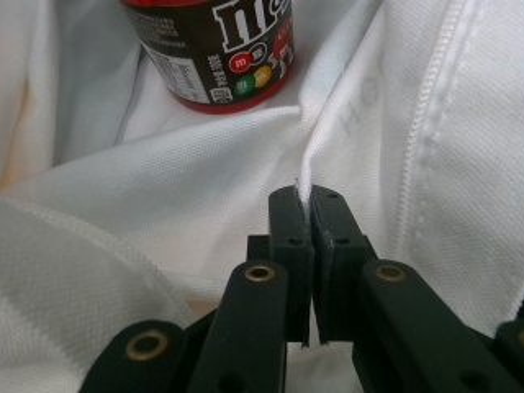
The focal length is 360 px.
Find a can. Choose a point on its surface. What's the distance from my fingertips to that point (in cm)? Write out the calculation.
Where the fingertips would meet: pixel (295, 220), depth ≈ 11.4 cm
Can: pixel (218, 43), depth ≈ 12.4 cm
Ahead = object depth − fingertip depth = 12.4 − 11.4 = 1.0 cm
Right of the fingertips ≈ -2.6 cm
Down from the fingertips ≈ -6.1 cm
Straight-line distance = √(ahead² + right² + down²) = √(1.0² + (-2.6)² + (-6.1)²) = 6.7 cm
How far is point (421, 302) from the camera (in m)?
0.062
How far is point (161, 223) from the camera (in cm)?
12.5
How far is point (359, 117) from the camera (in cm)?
11.9
